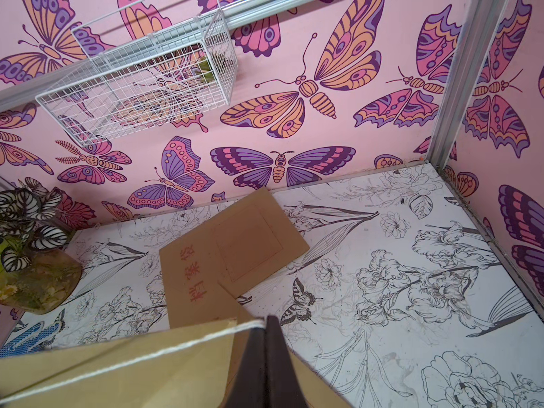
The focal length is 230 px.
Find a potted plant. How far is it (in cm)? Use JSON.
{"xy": [6, 262], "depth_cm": 45.5}
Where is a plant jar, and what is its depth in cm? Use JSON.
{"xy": [33, 289], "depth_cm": 55.8}
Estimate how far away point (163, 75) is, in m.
0.482
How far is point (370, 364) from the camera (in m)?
0.363
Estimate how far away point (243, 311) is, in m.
0.466
